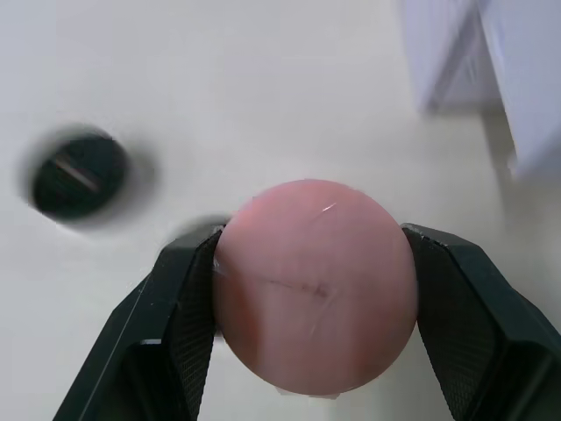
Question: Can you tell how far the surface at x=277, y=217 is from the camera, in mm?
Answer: 80

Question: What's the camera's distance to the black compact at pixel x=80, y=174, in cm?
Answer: 18.8

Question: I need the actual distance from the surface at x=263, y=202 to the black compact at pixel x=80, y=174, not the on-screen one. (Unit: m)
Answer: 0.150

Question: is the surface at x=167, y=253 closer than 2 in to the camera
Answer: nope

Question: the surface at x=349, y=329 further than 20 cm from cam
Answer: nope

